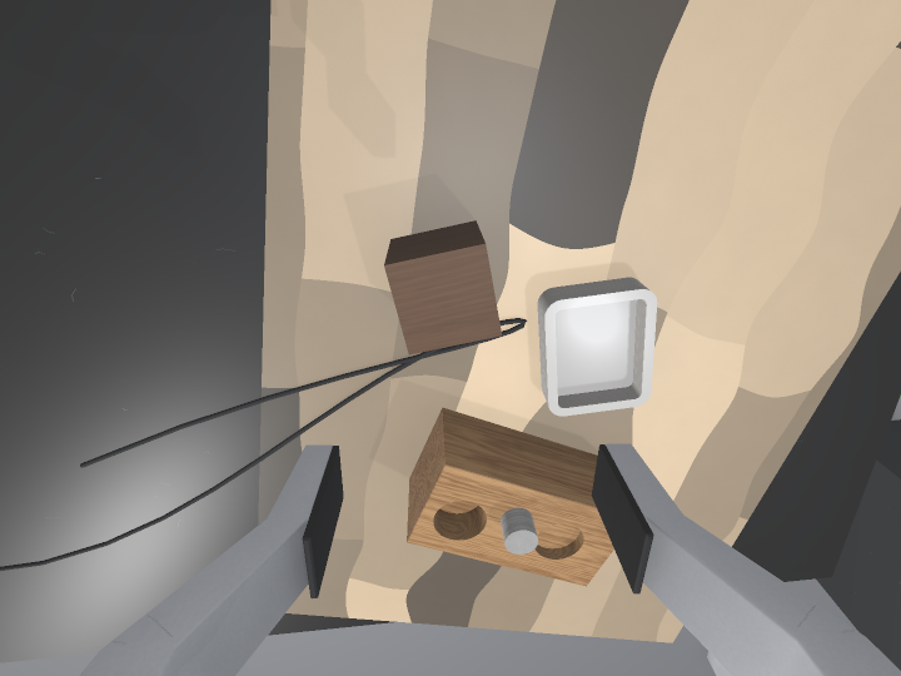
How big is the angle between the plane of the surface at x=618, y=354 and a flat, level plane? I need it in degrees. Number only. 0
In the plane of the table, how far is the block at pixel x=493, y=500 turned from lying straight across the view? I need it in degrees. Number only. 22
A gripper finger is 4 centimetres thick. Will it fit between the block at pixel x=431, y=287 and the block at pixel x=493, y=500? yes
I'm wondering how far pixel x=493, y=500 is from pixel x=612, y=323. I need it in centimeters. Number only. 13
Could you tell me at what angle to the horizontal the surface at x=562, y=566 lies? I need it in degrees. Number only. 0
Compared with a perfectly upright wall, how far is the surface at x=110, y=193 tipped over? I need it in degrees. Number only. 90
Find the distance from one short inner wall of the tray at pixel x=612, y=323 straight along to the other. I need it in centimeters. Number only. 7
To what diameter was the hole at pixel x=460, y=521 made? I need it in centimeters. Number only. 3
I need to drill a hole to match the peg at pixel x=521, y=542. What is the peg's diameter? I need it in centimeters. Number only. 2
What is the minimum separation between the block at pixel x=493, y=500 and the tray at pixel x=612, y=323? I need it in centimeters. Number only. 3
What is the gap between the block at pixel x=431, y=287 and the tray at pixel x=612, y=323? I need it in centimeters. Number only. 3
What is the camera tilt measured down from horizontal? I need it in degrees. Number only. 64
